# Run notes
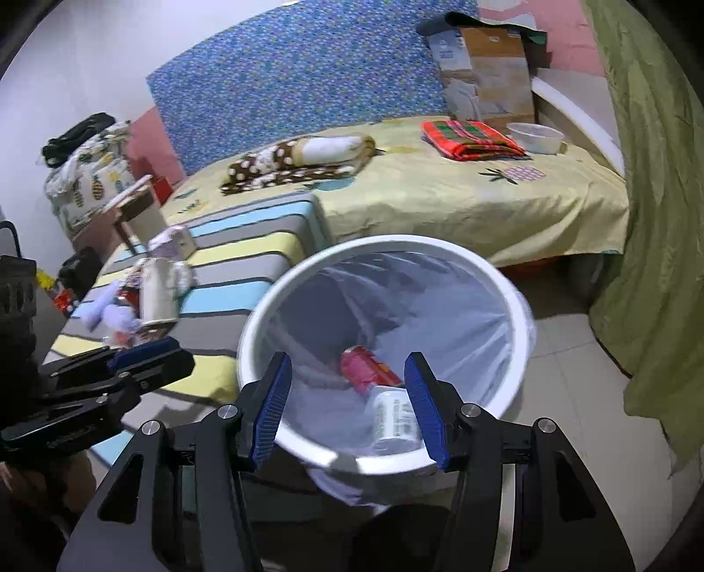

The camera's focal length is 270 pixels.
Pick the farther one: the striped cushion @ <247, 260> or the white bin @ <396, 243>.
striped cushion
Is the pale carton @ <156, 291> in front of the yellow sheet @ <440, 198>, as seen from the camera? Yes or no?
yes
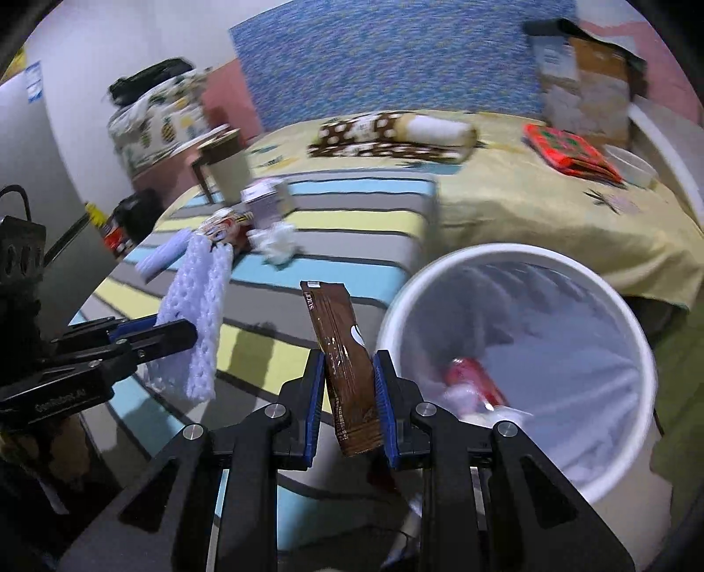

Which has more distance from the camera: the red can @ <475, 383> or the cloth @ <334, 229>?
cloth
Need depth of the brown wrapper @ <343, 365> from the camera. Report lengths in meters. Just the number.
0.116
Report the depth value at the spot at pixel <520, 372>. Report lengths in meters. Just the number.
0.262
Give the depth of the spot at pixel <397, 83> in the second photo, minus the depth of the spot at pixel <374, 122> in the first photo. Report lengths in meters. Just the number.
-0.175
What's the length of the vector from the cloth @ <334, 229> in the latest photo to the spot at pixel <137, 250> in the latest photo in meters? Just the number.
0.468
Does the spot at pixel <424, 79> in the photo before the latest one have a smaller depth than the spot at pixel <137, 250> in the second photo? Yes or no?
no
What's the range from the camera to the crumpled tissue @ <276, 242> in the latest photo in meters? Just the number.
0.279
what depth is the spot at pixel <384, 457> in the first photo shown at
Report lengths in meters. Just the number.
0.136
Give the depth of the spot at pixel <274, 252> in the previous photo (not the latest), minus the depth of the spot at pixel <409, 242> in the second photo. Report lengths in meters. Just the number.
0.061
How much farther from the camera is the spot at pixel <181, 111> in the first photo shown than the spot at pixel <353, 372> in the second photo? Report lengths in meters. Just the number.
1.037
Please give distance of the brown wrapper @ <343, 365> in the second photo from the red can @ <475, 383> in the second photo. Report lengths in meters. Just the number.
0.229
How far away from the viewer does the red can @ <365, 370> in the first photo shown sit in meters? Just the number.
0.329
